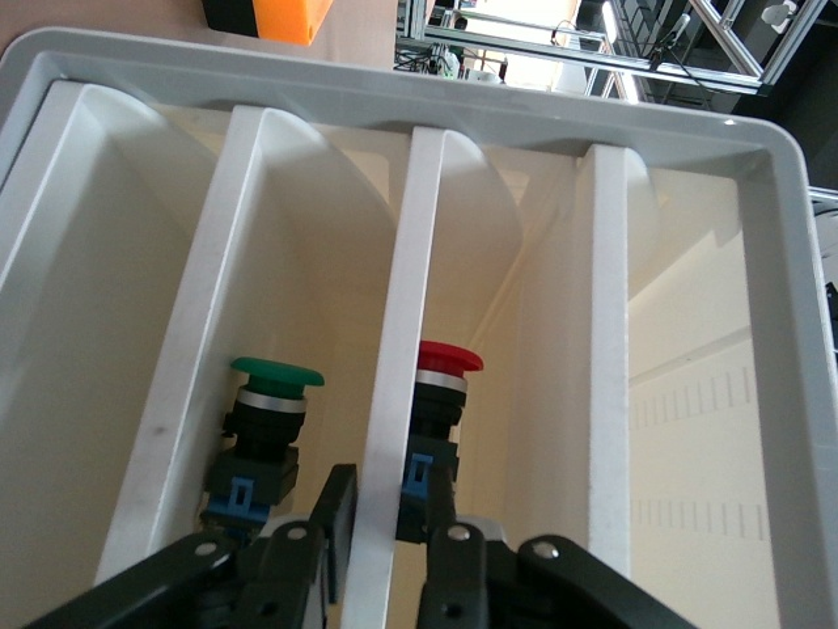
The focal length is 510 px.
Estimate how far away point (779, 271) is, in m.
0.175
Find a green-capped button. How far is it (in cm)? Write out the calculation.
Location: (271, 379)
Edges: (273, 397), (280, 363)
Apparent size = √((280 − 273)² + (397 − 363)²) = 35 px
Actual size ≈ 1.5 cm
Depth = focal length × actual size / apparent size = 510 × 1.5 / 35 = 21.9 cm
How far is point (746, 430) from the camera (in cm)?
18.2
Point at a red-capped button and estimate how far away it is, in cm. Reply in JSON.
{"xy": [437, 357], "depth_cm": 21.2}
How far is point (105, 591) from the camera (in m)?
0.097
